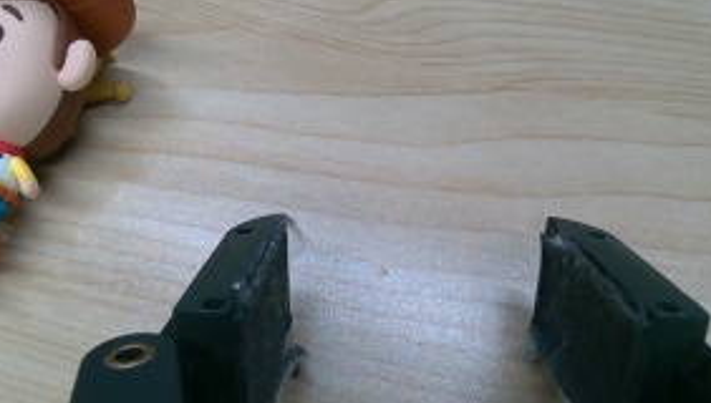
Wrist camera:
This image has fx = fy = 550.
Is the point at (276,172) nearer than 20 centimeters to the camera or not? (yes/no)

yes

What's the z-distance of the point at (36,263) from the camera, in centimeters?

11.6 centimeters

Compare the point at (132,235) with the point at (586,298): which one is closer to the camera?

the point at (586,298)

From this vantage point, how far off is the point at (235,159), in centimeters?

13.1 centimeters

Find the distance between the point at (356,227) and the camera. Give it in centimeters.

12.0 centimeters

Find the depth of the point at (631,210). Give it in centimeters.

12.2 centimeters

